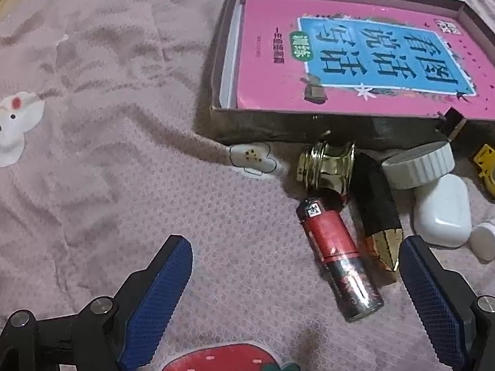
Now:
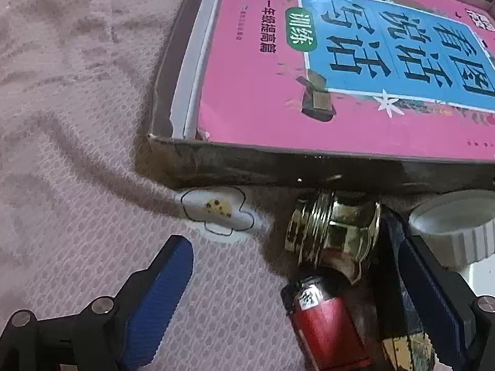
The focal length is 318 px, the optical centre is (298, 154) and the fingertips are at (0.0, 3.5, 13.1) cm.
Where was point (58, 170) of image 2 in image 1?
[141, 140]
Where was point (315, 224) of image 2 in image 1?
[314, 160]
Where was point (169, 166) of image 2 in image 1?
[222, 129]
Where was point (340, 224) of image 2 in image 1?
[330, 157]
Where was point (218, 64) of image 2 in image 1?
[245, 72]
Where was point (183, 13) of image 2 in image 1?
[220, 39]
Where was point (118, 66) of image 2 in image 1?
[174, 76]
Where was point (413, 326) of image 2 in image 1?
[387, 224]
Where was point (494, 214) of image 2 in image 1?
[437, 148]
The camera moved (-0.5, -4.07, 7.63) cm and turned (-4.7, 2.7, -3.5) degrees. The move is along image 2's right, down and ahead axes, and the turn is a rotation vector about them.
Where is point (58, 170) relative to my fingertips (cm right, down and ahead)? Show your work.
In image 1: (141, 140)
Lens distortion: too large to triangulate
Estimated depth: about 11.6 cm
Right of the camera: about -11.0 cm
Down from the camera: about 0.7 cm
From the fingertips = (right, down, depth) - fingertips = (-11.0, 0.7, 11.6) - (0.0, 3.5, 13.1) = (-11.0, -2.8, -1.5) cm
Between the fingers? no
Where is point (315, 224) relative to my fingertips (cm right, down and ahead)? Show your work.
In image 1: (314, 160)
Lens distortion: small
Without the rotation = (314, 160) rotated by (4.7, -2.7, 3.5) degrees = (299, 134)
Disparity in y = 134 - 224 = -90 px
Pixels from centre = 134 - 154 = -20 px
Depth = (focal length * move down - pixels from centre * move ahead) / disparity = (318 * (-4.07) - (-20) * 7.63) / (-90) = (-1294.26 - (-152.6)) / (-90) = -1141.66 / (-90) = 12.7 cm
Right of the camera = (x - centre x) * depth / focal length = (315 - 298) * 12.7 / 318 = 0.7 cm
Down from the camera = (y - centre y) * depth / focal length = (224 - 154) * 12.7 / 318 = 2.8 cm
From the fingertips = (right, down, depth) - fingertips = (0.7, 2.8, 12.7) - (0.0, 3.5, 13.1) = (0.7, -0.7, -0.4) cm
Between the fingers? yes
